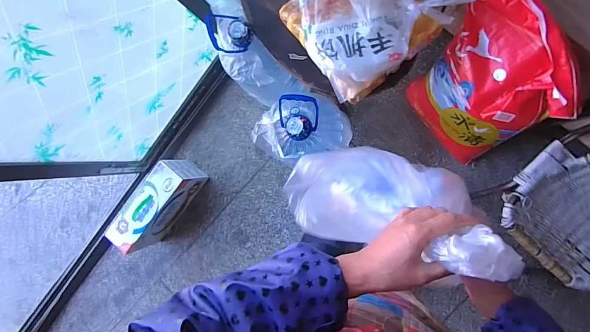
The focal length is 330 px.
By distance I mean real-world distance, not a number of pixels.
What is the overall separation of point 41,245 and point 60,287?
0.206 meters

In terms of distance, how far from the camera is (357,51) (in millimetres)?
698

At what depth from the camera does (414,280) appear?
33.5 cm

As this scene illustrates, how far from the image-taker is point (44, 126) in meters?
0.887

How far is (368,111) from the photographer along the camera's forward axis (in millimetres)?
1238

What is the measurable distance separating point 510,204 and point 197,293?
85.2 centimetres

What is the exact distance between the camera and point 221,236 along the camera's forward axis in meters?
1.381

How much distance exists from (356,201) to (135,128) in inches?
39.29

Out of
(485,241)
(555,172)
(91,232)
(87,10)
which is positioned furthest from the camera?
(91,232)

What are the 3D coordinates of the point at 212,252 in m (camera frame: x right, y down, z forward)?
(-0.328, 0.348, 1.382)

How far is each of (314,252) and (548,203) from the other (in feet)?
2.749

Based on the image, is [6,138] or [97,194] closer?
[6,138]

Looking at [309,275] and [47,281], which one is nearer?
[309,275]

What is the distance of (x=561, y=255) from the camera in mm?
862

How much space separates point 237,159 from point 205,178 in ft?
0.512

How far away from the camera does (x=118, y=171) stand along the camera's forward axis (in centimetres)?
126.5

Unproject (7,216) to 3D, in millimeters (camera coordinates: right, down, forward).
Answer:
(-1279, 221, 1593)

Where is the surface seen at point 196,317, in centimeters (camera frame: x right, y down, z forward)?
(-8.9, 13.9, 31.8)

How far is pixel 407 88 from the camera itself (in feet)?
3.949

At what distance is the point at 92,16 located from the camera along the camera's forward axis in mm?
775

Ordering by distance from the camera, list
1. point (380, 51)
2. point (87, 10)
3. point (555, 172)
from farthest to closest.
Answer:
point (555, 172) > point (87, 10) > point (380, 51)

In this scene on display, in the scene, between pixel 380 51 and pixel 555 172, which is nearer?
pixel 380 51

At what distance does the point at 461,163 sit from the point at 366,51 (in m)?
0.710
